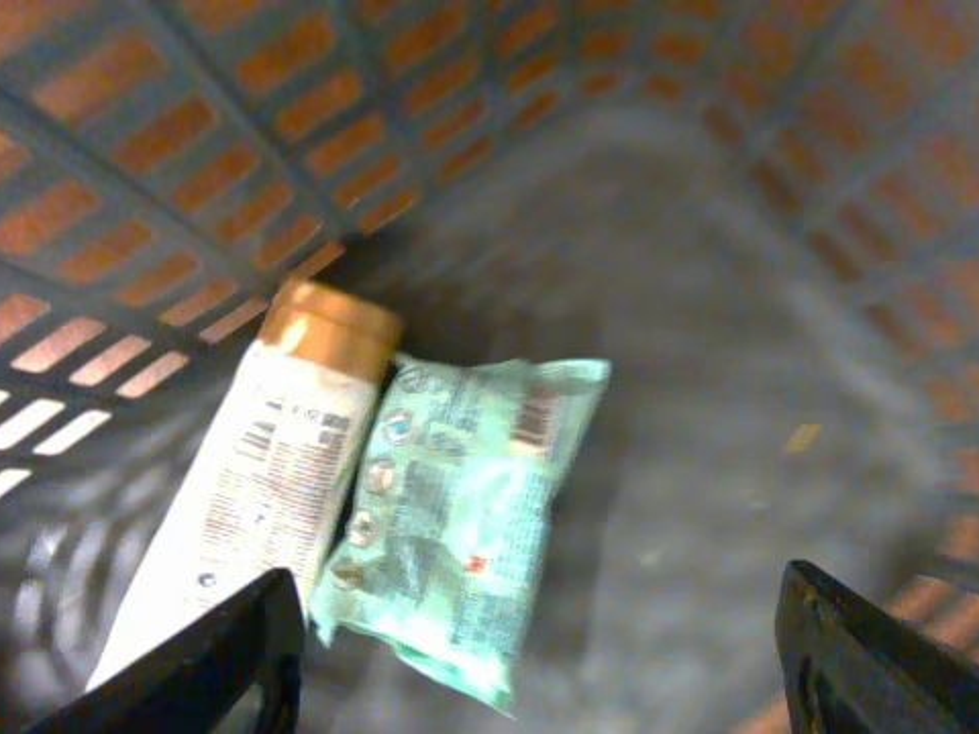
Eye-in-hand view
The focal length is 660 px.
In which lateral direction, left or right, does the packet at <435, 561> sit relative to the gripper? Answer in a sentence. -> Compared with the jaws, the packet at <435, 561> is off to the left.
Is the gripper going to be short of the packet at <435, 561> even after moving 2 inches in the direction it points? True or false? -> true
